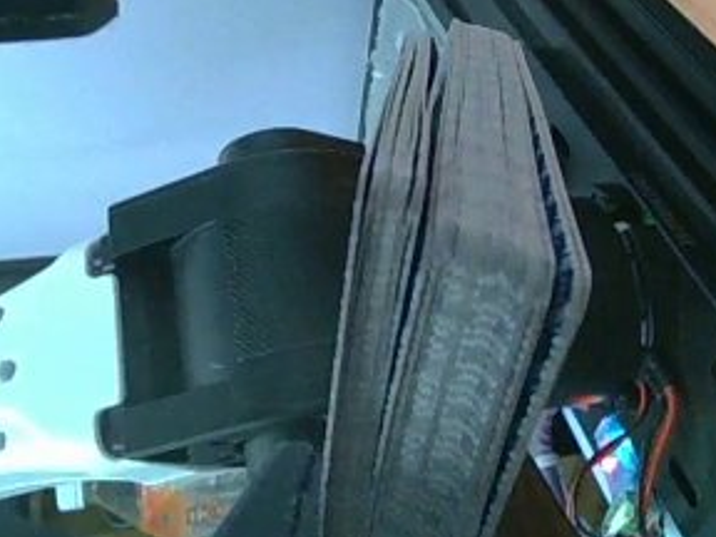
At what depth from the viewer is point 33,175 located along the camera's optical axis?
581 mm

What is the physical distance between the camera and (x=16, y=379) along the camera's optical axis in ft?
0.869

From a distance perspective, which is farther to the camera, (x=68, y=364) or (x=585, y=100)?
(x=585, y=100)

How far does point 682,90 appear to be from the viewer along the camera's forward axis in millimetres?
303

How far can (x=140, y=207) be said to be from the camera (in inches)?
10.17

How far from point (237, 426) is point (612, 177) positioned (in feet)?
0.472

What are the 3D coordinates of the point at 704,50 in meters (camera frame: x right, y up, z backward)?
(0.108, 0.068, -0.295)

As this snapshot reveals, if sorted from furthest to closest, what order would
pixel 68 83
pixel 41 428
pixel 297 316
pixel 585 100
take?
1. pixel 68 83
2. pixel 585 100
3. pixel 41 428
4. pixel 297 316

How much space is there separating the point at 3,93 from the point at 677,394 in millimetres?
407

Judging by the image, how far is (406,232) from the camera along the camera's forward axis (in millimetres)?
63

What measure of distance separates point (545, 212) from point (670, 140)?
0.249 meters

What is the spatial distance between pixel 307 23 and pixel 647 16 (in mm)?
268

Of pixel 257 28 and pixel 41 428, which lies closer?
pixel 41 428

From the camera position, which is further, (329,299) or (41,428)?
(41,428)

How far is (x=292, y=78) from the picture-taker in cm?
57.4

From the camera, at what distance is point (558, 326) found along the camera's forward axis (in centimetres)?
6.3

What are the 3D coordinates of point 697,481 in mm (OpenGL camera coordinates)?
(95, -59, -276)

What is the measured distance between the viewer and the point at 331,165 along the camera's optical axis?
0.247 meters

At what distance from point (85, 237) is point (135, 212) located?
383 millimetres

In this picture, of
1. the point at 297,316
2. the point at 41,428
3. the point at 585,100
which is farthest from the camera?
the point at 585,100

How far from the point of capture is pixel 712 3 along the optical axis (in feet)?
0.807

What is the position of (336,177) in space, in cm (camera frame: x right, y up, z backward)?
(-0.5, 2.3, -24.5)
